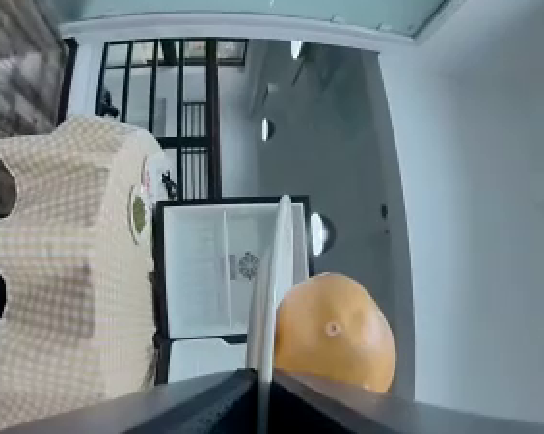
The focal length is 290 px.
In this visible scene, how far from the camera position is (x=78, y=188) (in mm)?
480

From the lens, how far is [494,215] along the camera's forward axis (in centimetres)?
201.9

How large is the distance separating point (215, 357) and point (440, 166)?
6.552 feet

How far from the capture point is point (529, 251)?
2041 millimetres

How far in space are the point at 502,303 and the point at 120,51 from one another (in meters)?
3.410

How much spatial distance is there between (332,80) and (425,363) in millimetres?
2591

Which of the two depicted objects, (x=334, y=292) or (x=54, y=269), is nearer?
(x=334, y=292)

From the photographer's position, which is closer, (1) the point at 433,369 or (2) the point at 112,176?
(2) the point at 112,176

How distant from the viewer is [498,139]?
7.071 feet

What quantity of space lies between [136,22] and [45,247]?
1706 mm

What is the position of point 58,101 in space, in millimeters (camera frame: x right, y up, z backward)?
(-1303, 726, -1478)

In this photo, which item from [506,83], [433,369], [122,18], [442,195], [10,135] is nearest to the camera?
[10,135]

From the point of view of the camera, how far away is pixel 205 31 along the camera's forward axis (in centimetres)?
163.1

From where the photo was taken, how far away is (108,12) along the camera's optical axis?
55.12 inches

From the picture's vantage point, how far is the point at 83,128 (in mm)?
631

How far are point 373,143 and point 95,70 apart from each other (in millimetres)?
2097

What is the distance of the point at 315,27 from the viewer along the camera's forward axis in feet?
5.527

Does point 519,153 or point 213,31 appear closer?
point 213,31

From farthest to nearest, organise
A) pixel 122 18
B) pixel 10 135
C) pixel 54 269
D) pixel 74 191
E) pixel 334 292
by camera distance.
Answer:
pixel 122 18 > pixel 10 135 > pixel 74 191 > pixel 54 269 > pixel 334 292

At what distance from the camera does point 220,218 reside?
2.830 feet

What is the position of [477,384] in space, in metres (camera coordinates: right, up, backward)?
(1.557, -1.246, -1.756)

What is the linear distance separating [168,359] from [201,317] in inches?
7.34

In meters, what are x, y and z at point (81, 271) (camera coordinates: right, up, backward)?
(-0.308, -0.087, -0.414)
